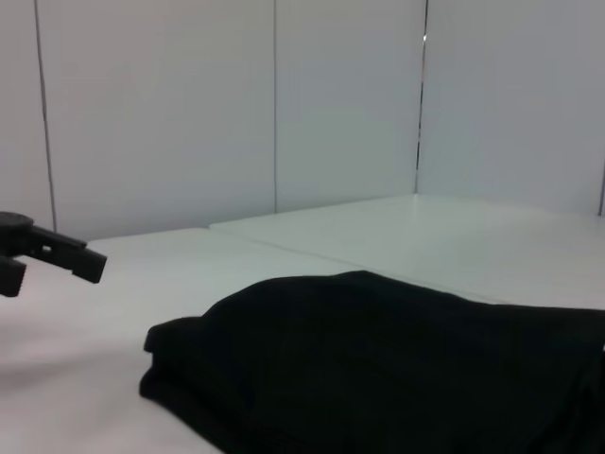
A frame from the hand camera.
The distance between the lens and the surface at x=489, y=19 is one hundred fifteen centimetres.
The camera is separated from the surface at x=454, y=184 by one hundred twenty-six centimetres.
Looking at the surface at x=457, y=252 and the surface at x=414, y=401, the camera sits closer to the surface at x=414, y=401.
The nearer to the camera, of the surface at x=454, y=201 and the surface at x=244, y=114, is the surface at x=244, y=114.
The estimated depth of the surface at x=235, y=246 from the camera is eighty centimetres.
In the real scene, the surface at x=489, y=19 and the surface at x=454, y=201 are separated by thirty-seven centimetres, point to point.
